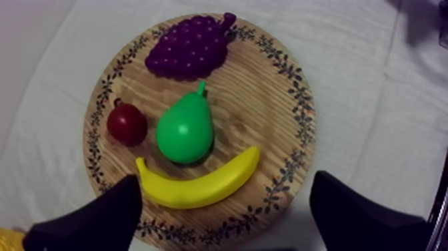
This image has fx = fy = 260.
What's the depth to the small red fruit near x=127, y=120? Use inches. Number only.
12.1
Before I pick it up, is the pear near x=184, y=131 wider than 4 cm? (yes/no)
yes
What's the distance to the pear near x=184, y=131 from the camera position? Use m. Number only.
0.273
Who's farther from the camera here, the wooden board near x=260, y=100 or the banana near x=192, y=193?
wooden board
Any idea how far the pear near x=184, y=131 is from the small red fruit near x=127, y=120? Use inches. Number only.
3.5
